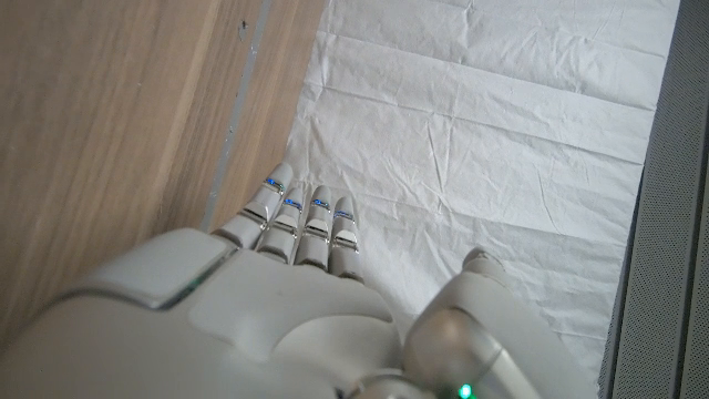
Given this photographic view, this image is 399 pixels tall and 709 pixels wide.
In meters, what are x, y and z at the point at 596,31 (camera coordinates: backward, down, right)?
(-0.572, -0.374, 0.575)

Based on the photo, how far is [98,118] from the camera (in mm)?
113

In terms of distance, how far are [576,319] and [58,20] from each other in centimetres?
85.5

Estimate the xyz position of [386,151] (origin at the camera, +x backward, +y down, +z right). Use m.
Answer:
(-0.527, -0.108, 0.078)

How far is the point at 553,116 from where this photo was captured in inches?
22.33

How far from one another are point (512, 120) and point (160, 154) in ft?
2.136

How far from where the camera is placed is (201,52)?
17.2 centimetres

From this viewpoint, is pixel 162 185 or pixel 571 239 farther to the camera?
pixel 571 239

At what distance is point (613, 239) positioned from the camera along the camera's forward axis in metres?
0.578

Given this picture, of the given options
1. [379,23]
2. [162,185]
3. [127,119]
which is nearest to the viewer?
[127,119]

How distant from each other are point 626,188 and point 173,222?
0.884 metres

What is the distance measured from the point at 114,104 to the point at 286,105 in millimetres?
334

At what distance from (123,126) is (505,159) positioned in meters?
0.636

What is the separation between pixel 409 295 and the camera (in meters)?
0.500

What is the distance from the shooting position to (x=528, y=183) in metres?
0.556

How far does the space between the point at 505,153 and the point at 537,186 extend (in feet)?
0.337

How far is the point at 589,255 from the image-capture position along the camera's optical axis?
22.47 inches

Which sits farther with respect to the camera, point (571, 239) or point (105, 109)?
point (571, 239)

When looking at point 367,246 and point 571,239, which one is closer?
point 367,246

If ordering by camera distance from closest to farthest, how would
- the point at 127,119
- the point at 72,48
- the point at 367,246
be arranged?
1. the point at 72,48
2. the point at 127,119
3. the point at 367,246

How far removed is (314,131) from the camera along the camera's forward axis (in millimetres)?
517

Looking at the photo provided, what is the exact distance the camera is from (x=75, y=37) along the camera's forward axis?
3.81 inches

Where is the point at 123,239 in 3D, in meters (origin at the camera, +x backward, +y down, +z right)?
(-0.146, 0.019, -0.134)
